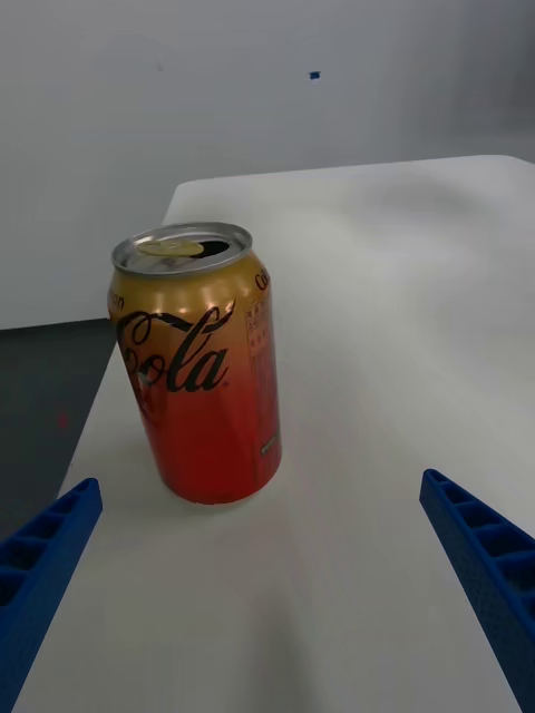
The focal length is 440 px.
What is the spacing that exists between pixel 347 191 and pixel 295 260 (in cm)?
28.8

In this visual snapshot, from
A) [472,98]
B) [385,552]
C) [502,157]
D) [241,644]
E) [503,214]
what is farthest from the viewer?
[472,98]

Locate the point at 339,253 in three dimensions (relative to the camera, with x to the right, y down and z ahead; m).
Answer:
(0.081, -0.114, 0.467)

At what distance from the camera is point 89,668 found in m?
0.151

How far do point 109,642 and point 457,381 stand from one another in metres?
0.239

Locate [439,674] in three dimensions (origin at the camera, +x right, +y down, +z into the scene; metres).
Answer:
(0.061, 0.108, 0.149)

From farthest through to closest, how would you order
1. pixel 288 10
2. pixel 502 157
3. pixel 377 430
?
pixel 288 10 → pixel 502 157 → pixel 377 430

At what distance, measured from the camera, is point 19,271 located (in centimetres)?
161.0

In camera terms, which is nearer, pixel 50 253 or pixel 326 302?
pixel 326 302

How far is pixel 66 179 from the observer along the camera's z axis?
1.441m

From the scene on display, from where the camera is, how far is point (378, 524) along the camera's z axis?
198mm

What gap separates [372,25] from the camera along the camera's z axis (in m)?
1.294

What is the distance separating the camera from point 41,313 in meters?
1.736

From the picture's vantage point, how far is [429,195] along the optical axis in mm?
636

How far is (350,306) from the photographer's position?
36.9 centimetres

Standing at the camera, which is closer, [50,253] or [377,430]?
[377,430]

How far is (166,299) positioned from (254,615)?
0.122 metres

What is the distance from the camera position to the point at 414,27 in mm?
1308

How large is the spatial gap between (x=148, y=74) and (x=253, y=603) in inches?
59.66

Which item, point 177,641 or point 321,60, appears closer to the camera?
point 177,641

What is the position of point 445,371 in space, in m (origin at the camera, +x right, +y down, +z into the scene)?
(0.122, 0.008, 0.293)

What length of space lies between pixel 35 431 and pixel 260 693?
141.9 centimetres

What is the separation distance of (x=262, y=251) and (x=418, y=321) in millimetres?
200
